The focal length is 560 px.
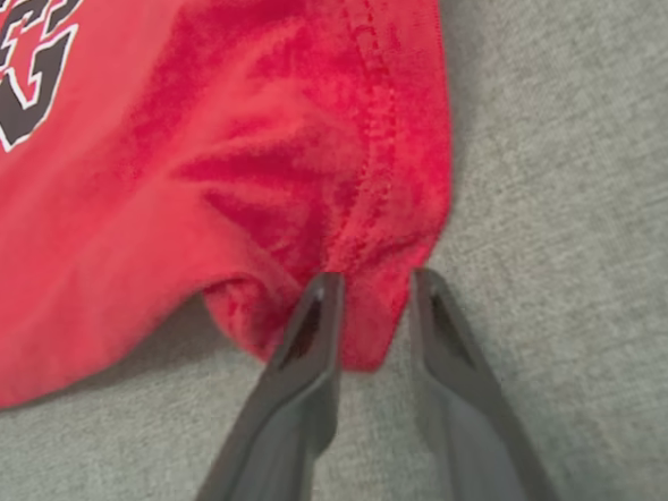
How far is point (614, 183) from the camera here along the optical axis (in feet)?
0.271

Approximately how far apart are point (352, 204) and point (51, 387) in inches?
3.86

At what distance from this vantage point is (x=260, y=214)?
0.102 metres

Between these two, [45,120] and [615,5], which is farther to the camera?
[45,120]

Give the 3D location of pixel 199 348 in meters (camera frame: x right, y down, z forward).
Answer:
(-0.030, 0.022, 0.125)

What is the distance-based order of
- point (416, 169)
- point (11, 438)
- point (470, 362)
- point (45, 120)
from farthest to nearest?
point (45, 120), point (11, 438), point (416, 169), point (470, 362)

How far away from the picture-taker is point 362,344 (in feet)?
0.323

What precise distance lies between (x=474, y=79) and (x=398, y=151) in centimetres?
1.9

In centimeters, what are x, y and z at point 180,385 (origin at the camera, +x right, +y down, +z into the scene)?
(-3.4, 3.0, 12.7)

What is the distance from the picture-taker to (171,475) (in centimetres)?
12.4

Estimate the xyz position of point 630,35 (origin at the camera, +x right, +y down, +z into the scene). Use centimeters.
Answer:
(4.7, -3.4, 8.5)

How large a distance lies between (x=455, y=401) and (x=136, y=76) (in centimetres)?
10.7

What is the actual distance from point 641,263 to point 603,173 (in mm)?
15

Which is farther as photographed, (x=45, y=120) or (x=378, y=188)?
(x=45, y=120)

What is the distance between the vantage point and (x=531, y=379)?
85 millimetres

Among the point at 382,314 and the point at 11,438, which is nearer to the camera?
the point at 382,314

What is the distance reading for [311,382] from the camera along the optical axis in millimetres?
74

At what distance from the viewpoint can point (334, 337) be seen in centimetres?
8.2

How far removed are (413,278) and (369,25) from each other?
47 mm

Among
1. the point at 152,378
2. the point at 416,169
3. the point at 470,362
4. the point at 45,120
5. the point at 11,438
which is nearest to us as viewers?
the point at 470,362

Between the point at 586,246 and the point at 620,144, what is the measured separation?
16 mm

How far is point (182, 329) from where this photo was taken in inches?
5.07

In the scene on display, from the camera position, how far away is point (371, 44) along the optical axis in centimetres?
10.1
